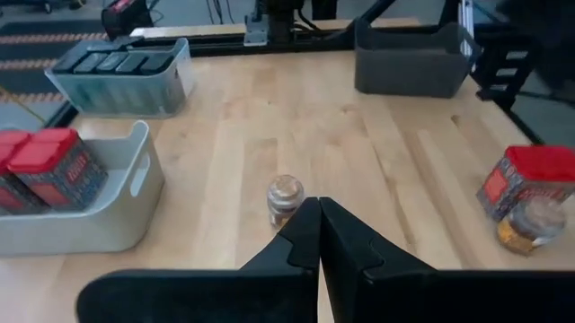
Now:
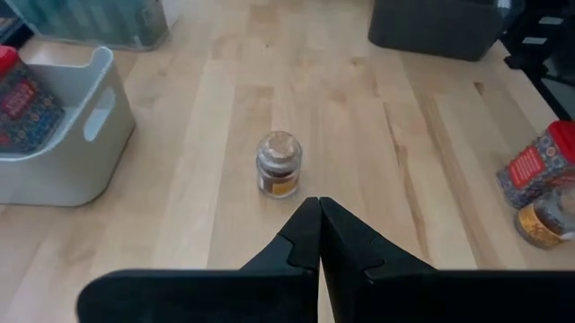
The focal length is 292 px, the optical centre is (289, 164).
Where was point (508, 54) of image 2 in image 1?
[479, 88]
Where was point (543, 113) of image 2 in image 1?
[513, 138]
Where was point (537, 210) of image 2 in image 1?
[511, 222]
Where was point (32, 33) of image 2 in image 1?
[77, 112]
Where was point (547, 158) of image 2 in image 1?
[509, 176]
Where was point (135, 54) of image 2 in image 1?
[160, 121]
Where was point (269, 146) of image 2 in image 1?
[276, 188]
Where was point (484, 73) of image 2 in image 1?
[459, 107]
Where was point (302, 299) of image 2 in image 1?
on the gripper
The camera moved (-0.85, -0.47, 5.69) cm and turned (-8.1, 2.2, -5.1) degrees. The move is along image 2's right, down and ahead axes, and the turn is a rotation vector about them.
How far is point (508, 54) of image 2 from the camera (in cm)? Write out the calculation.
Match in image 1: (479, 88)
Lens distortion: small
Without the rotation = (479, 88) rotated by (8.1, -2.2, 5.1) degrees = (479, 62)
Parallax in x = 479 - 508 = -29 px
Pixels from centre = 479 - 289 = 190 px
Depth = (focal length × move right - pixels from centre × move ahead) / parallax = (292 × (-0.85) - 190 × 5.69) / (-29) = (-248.2 - 1081.1) / (-29) = -1329.3 / (-29) = 45.8 cm
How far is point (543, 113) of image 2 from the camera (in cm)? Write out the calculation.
Match in image 1: (513, 138)
Lens distortion: small
Without the rotation = (513, 138) rotated by (8.1, -2.2, 5.1) degrees = (503, 117)
Parallax in x = 503 - 543 = -40 px
Pixels from centre = 503 - 289 = 214 px
Depth = (focal length × move right - pixels from centre × move ahead) / parallax = (292 × (-0.85) - 214 × 5.69) / (-40) = (-248.2 - 1217.66) / (-40) = -1465.86 / (-40) = 36.6 cm
